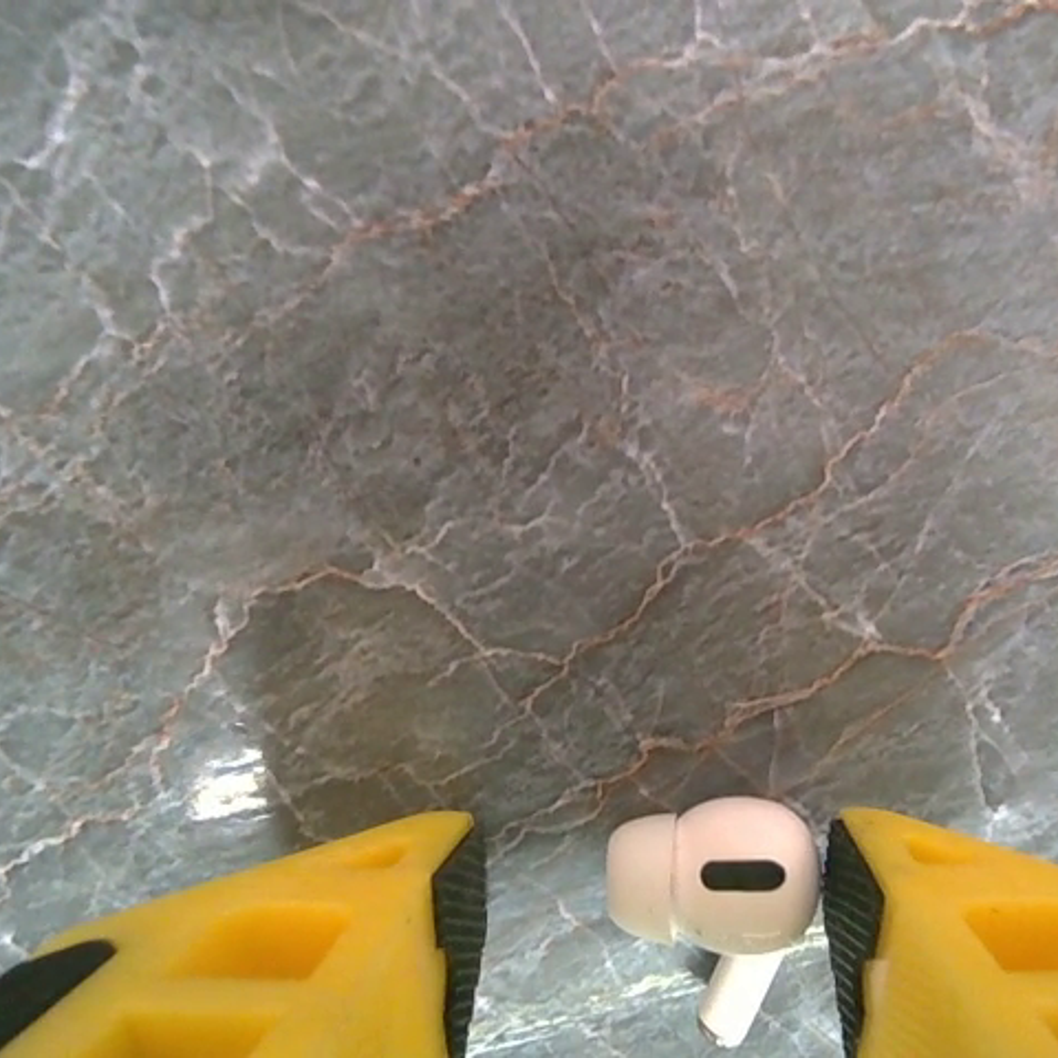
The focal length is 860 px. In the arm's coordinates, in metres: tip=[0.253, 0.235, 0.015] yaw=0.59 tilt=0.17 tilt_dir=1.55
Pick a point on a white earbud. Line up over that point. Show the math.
White earbud: pixel (713, 876)
Going straight down, the gripper lands at: (658, 845)
Error right in the picture ≈ 0.005 m
Error up in the picture ≈ 0.002 m
Picture right, in the arm's axes = (cos(yaw), sin(yaw)) = (cos(0.59), sin(0.59)) = (0.831, 0.556)
Picture up, in the arm's axes = (-sin(yaw), cos(yaw)) = (-0.556, 0.831)
Move = error right × picture right + error up × picture up = 0.005 × (0.831, 0.556) + 0.002 × (-0.556, 0.831) = (0.003, 0.004) m
Goal = tip + move = (0.253, 0.235) + (0.003, 0.004) = (0.256, 0.239) m
Length of the move = √(0.003² + 0.004²) = 0.005 m
Lined up to begin with (within 0.02 m)? 0.005 < 0.02, so yes
